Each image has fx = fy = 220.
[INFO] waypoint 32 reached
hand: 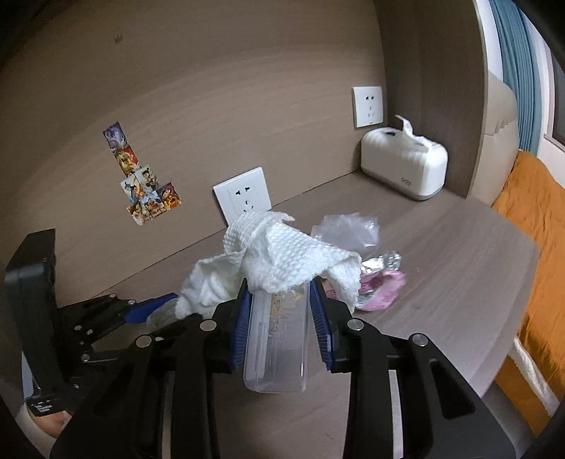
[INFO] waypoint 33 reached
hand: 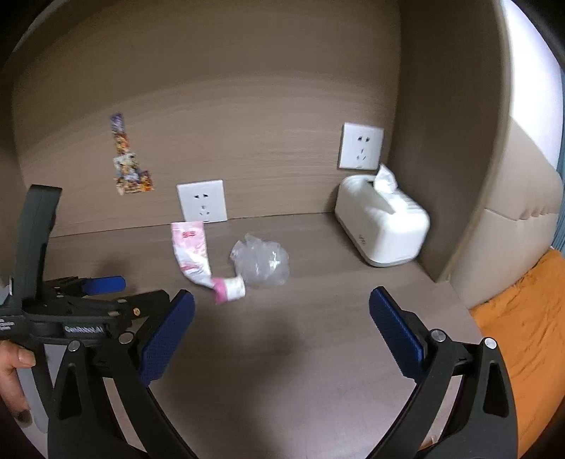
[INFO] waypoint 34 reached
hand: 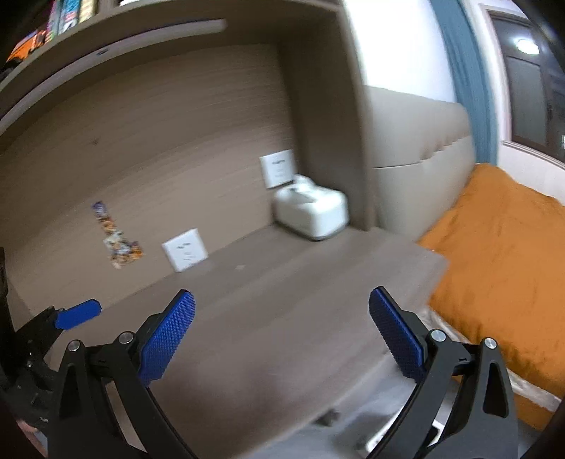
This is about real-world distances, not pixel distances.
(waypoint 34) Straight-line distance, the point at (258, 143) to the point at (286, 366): 47.2cm.
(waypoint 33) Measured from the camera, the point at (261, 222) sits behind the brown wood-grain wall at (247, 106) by 11.2cm.
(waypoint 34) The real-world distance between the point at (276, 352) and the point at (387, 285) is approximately 21.4cm.
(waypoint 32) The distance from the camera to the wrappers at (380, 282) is 18.4cm.
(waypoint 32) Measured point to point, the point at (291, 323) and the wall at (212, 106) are 28.9cm apart.
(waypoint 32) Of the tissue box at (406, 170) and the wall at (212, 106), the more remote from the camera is the tissue box.
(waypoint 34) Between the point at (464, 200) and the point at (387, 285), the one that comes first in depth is the point at (387, 285).
